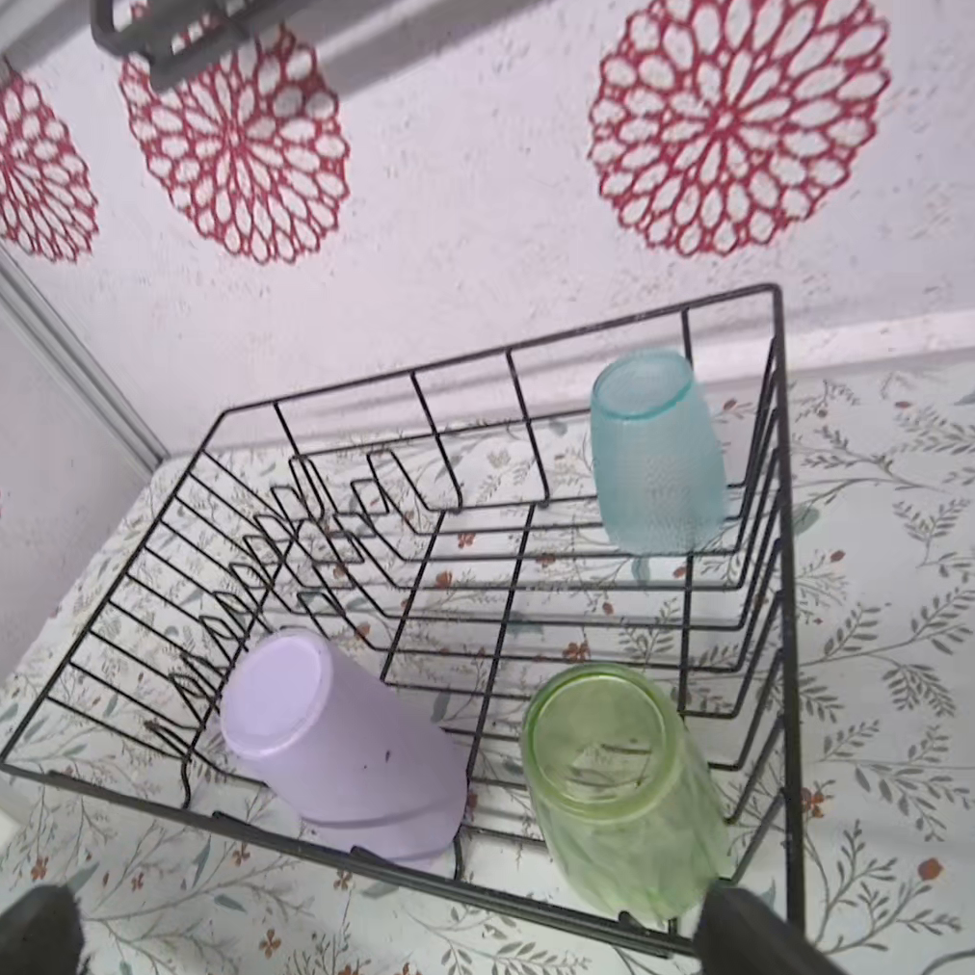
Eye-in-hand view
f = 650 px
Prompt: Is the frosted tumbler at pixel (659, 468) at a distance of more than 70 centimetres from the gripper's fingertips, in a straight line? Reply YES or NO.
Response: NO

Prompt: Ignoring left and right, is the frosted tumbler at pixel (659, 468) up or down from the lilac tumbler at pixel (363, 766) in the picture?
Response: up

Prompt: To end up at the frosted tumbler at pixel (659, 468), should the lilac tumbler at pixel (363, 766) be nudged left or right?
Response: right

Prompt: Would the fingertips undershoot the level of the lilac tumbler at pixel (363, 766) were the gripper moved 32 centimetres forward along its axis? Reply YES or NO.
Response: NO

